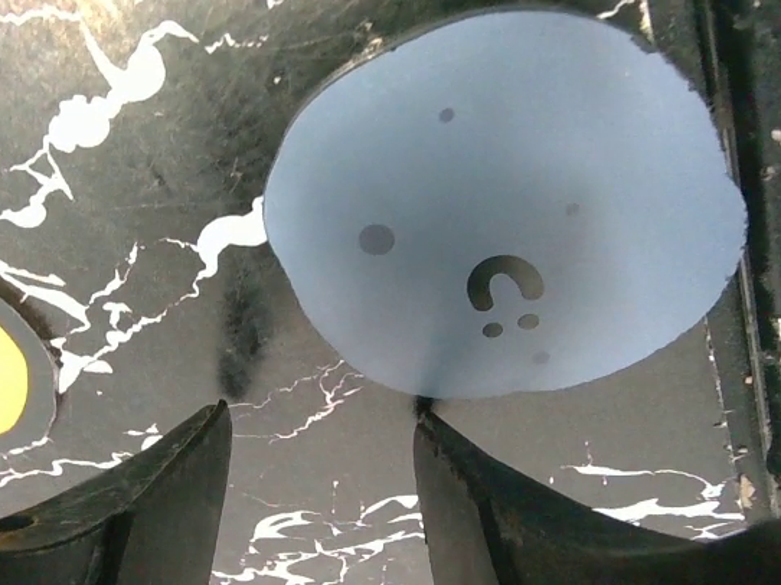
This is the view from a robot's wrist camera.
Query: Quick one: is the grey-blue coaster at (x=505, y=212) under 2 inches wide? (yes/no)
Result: no
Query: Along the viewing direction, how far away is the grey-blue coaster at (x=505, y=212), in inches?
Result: 3.9 inches
